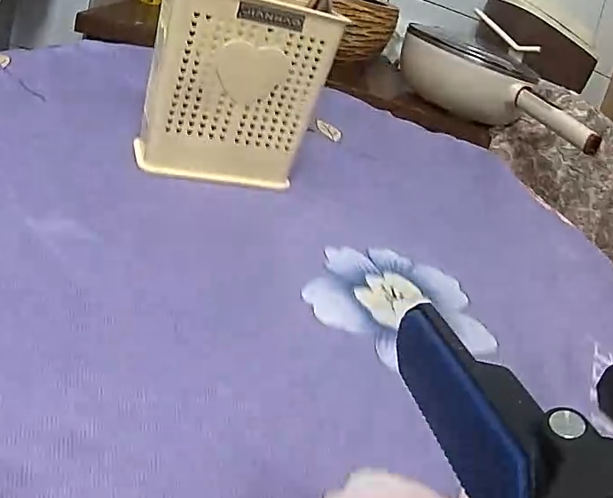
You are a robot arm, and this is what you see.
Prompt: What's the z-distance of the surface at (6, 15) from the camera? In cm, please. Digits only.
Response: 87.5

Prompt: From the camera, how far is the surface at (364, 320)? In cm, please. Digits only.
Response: 34.5

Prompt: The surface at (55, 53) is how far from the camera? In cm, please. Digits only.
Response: 56.4

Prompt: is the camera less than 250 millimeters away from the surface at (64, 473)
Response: Yes

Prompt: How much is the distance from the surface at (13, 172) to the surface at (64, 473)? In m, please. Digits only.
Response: 0.241

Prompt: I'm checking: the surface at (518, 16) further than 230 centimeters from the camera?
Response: No

